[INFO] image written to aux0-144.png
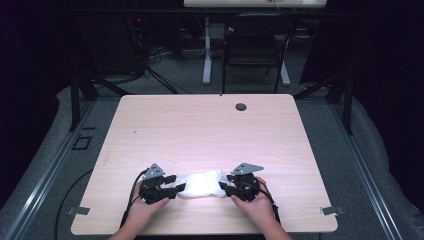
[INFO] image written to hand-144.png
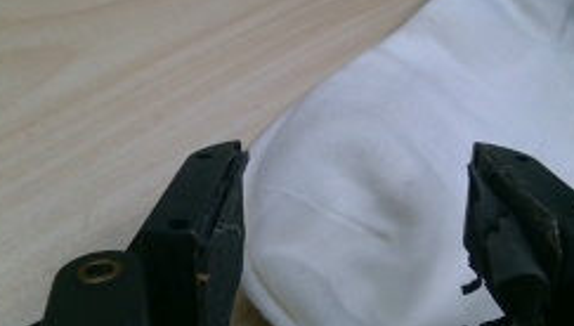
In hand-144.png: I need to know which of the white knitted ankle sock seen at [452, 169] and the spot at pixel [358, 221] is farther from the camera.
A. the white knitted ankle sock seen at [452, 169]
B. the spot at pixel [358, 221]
A
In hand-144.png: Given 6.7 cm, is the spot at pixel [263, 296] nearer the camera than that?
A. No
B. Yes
A
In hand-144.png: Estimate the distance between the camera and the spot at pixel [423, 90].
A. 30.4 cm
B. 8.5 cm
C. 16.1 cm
C
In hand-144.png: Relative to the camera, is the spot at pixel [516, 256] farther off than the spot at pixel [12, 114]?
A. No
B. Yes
A
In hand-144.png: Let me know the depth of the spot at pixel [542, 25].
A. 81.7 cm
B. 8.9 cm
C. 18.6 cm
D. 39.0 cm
C
